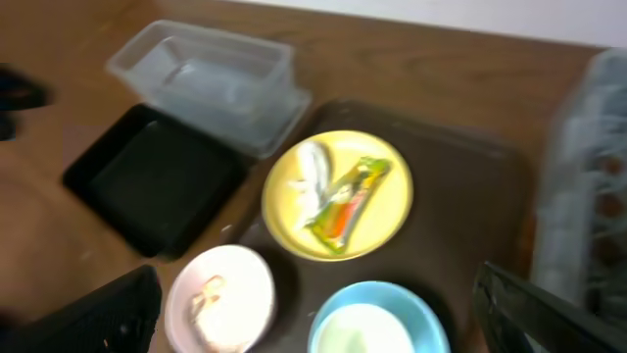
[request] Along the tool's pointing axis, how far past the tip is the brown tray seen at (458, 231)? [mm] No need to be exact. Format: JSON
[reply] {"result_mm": 231}
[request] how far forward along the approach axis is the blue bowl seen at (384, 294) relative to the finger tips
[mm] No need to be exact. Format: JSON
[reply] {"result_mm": 165}
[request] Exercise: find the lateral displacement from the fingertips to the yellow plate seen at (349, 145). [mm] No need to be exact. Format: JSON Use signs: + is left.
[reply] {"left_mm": -52}
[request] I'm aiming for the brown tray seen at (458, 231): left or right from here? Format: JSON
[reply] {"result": "right"}
